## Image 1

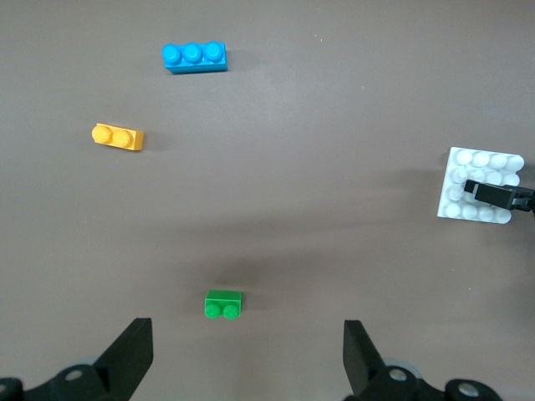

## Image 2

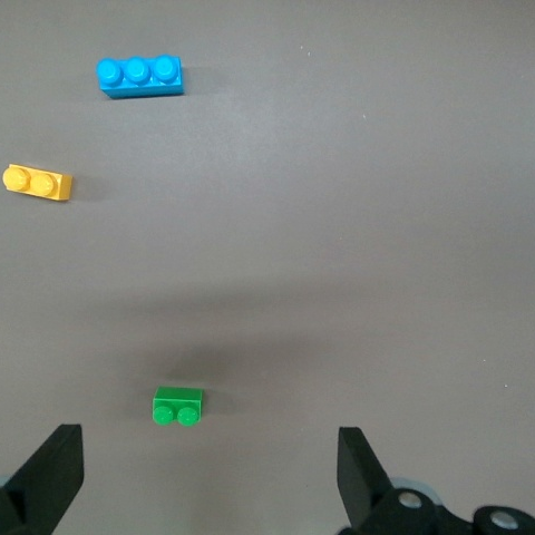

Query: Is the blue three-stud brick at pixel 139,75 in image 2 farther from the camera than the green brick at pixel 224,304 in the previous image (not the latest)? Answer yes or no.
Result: no
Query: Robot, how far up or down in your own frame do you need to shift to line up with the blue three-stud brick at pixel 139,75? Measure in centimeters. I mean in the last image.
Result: up 25.2cm
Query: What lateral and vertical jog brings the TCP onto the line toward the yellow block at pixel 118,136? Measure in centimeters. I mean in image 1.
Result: left 22.8cm and up 13.8cm
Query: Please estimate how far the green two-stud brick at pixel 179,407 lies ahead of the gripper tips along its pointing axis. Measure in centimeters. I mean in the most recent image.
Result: 38.6cm
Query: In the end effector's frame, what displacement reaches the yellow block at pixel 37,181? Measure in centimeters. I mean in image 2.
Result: left 22.8cm, up 13.8cm and forward 35.4cm
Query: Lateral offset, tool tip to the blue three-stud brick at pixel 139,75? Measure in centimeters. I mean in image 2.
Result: left 10.3cm
